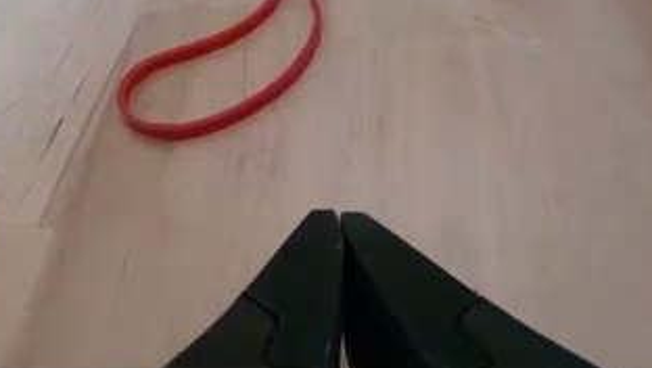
Find the distance between the spot at (x=565, y=289) and the camera. In centimetres, please. Round it. Use a full sentence. The camera is separated from the spot at (x=565, y=289) by 12 centimetres.
How far off is the spot at (x=521, y=176) from whoever took this picture, in centimetres? Round it. Use a full sentence. The spot at (x=521, y=176) lies at roughly 14 centimetres from the camera.
Who's farther from the camera here, the spot at (x=107, y=1) or the spot at (x=333, y=151)? Use a full sentence. Between the spot at (x=333, y=151) and the spot at (x=107, y=1), the one that lies farther from the camera is the spot at (x=107, y=1).
Please verify whether the lens is less than 10 centimetres from the spot at (x=648, y=88). (Y/N) N
